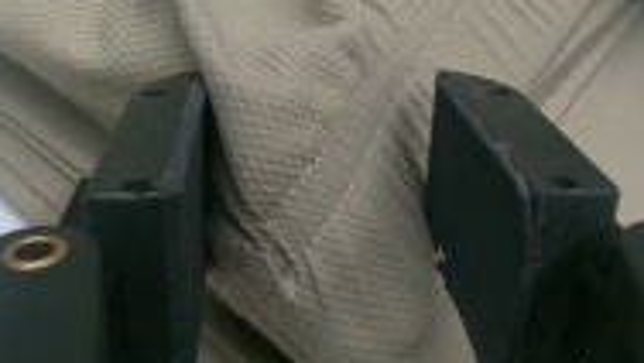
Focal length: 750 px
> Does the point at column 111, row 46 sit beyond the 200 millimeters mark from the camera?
No
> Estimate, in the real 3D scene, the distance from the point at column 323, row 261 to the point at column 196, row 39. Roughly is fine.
Approximately 4 centimeters
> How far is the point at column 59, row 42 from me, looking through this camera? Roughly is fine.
Approximately 11 centimeters
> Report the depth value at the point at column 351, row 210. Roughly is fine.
Approximately 10 centimeters
